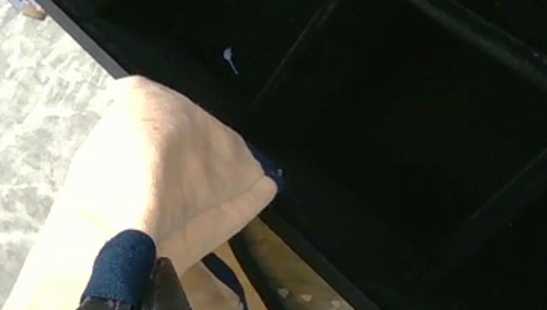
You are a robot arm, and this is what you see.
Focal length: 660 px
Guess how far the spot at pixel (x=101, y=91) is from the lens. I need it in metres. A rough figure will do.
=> The spot at pixel (x=101, y=91) sits 0.34 m from the camera.
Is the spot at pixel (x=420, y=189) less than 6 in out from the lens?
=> No
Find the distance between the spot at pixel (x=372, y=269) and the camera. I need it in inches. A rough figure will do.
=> Seen from the camera, the spot at pixel (x=372, y=269) lies at a depth of 8 in.
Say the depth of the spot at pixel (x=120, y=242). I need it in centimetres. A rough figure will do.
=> The spot at pixel (x=120, y=242) sits 13 cm from the camera.
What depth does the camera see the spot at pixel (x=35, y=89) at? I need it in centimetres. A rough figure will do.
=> The z-distance from the camera to the spot at pixel (x=35, y=89) is 36 cm.
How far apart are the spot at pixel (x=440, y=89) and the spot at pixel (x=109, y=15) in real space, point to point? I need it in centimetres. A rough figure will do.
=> The real-world distance between the spot at pixel (x=440, y=89) and the spot at pixel (x=109, y=15) is approximately 13 cm.
